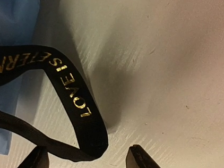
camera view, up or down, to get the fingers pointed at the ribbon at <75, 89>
up
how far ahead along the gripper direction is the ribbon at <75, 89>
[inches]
about 1.5 inches
